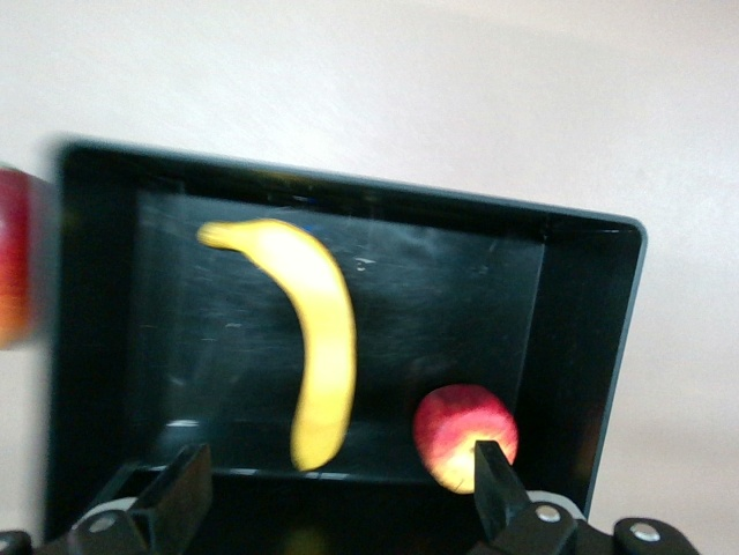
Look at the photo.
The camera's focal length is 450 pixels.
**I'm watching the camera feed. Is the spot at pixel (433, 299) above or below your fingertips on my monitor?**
Above.

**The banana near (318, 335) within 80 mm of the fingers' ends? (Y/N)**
N.

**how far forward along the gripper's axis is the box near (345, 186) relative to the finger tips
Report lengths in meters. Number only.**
0.094

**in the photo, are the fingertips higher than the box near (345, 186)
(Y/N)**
N.

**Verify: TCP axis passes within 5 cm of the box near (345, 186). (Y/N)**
N.

